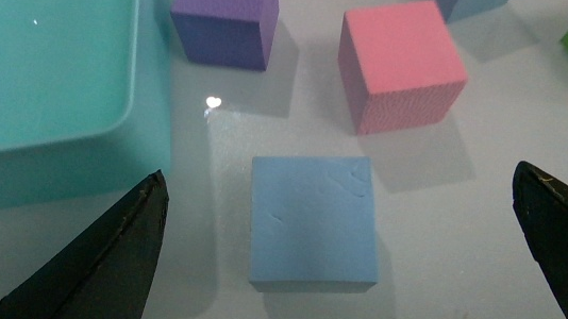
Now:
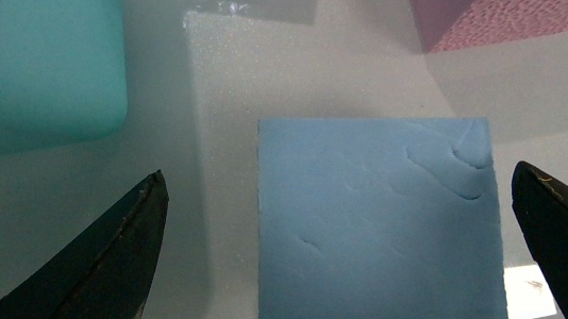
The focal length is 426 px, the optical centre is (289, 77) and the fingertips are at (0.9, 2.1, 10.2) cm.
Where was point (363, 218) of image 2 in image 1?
[304, 206]
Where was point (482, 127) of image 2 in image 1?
[366, 161]
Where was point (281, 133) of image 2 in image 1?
[264, 164]
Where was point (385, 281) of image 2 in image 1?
[315, 236]
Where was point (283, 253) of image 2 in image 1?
[263, 222]
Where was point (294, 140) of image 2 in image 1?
[270, 167]
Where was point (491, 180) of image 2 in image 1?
[370, 187]
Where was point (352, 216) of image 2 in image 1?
[299, 204]
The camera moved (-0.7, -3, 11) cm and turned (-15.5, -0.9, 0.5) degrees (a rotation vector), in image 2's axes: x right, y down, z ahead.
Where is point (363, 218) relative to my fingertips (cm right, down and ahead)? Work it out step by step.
Match in image 1: (304, 206)
Lens distortion: small
Corrected for the turn = (304, 206) rotated by (15.5, 0.9, -0.5) degrees = (311, 87)
Parallax in y = 87 - 218 = -131 px
Pixels from centre = 87 - 77 = 10 px
Depth = (focal length * move down - pixels from centre * move ahead) / parallax = (426 * (-3) - 10 * 11) / (-131) = (-1278 - 110) / (-131) = -1388 / (-131) = 10.6 cm
Right of the camera = (x - centre x) * depth / focal length = (363 - 289) * 10.6 / 426 = 1.8 cm
Down from the camera = (y - centre y) * depth / focal length = (218 - 77) * 10.6 / 426 = 3.5 cm
From the fingertips = (right, down, depth) - fingertips = (1.8, 3.5, 10.6) - (0.9, 2.1, 10.2) = (0.9, 1.4, 0.4) cm
Between the fingers? maybe
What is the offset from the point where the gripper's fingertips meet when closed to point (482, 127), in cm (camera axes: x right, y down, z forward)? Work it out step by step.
Match in image 1: (366, 161)
Lens distortion: small
Corrected for the turn = (366, 161) rotated by (15.5, 0.9, -0.5) degrees = (372, 44)
Parallax in x = 372 - 482 = -110 px
Pixels from centre = 372 - 289 = 83 px
Depth = (focal length * move right - pixels from centre * move ahead) / parallax = (426 * (-0.7) - 83 * 11) / (-110) = (-298.2 - 913) / (-110) = -1211.2 / (-110) = 11.0 cm
Right of the camera = (x - centre x) * depth / focal length = (482 - 289) * 11.0 / 426 = 5.0 cm
Down from the camera = (y - centre y) * depth / focal length = (127 - 77) * 11.0 / 426 = 1.3 cm
From the fingertips = (right, down, depth) - fingertips = (5.0, 1.3, 11.0) - (0.9, 2.1, 10.2) = (4.1, -0.8, 0.8) cm
Between the fingers? maybe
